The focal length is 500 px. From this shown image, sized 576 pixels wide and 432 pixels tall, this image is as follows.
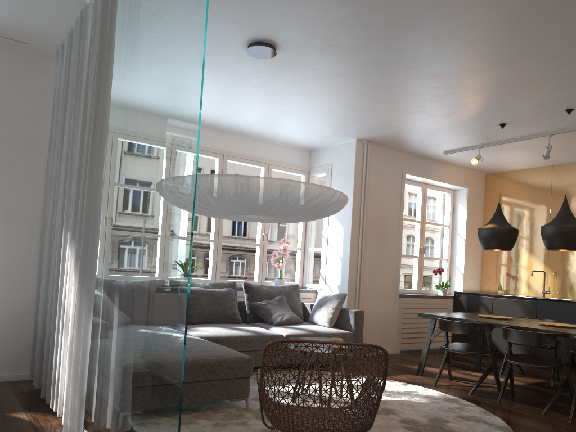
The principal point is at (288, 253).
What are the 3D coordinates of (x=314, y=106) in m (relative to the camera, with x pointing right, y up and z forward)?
(0.28, 1.54, 5.20)

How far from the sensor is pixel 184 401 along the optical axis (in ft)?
11.1

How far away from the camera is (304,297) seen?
22.0 feet

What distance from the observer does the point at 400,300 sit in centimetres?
687

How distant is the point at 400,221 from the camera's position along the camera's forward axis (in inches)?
270

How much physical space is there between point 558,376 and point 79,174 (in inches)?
208

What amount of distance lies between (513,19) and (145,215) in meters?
2.69

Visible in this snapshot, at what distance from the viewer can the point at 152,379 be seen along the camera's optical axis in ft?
7.26

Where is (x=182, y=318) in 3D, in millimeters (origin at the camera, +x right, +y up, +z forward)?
(-424, -260, 1998)

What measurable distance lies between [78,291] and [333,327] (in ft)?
11.8

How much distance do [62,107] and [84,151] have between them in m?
0.77

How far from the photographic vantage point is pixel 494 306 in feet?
22.9

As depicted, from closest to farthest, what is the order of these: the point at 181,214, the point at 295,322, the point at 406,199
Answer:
1. the point at 181,214
2. the point at 295,322
3. the point at 406,199

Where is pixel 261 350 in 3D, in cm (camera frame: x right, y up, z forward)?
(-26, -96, 493)

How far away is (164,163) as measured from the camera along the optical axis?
2.27 metres

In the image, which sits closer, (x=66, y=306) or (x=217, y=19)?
(x=66, y=306)

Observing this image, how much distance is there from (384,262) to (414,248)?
23.3 meters

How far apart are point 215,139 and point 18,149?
256cm

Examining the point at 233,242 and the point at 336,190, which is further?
the point at 233,242

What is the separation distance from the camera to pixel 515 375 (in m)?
5.76

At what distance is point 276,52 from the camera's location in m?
3.90

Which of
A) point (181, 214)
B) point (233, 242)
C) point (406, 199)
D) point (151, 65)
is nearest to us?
point (181, 214)

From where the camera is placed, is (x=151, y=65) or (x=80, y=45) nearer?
(x=151, y=65)
